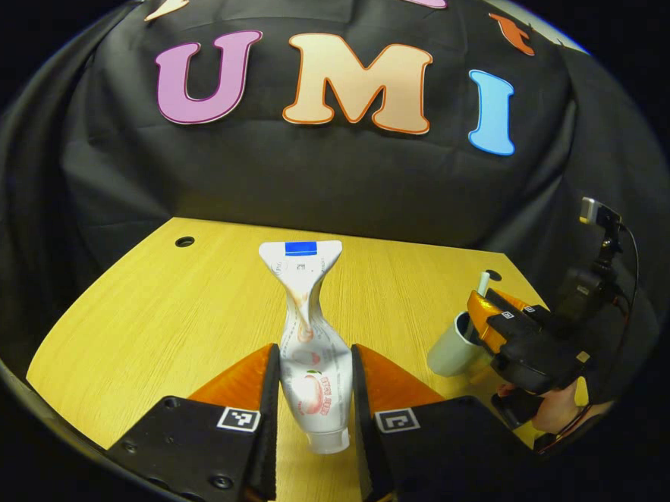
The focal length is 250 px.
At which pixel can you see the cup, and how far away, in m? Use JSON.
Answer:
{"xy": [453, 346], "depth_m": 0.256}

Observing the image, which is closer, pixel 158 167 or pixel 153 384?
pixel 153 384

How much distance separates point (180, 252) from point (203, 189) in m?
0.217

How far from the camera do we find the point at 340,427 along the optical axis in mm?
104

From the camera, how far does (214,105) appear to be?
41.8 cm

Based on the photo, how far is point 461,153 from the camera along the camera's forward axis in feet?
1.758

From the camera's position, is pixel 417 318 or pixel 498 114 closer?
pixel 417 318

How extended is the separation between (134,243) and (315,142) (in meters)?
0.672

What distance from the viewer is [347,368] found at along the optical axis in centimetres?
11.6

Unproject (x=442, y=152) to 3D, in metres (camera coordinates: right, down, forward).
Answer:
(0.283, -0.288, 0.537)

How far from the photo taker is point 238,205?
610 mm

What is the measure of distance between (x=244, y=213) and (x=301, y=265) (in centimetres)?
57.4

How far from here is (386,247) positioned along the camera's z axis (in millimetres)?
612

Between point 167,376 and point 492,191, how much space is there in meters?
0.871

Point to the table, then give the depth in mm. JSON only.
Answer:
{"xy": [152, 326], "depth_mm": 284}

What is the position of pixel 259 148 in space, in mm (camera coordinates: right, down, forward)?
(-179, -284, 520)

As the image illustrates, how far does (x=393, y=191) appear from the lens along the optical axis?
23.61 inches

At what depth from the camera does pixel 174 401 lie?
59mm

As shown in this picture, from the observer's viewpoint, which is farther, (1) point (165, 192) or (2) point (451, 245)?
(2) point (451, 245)
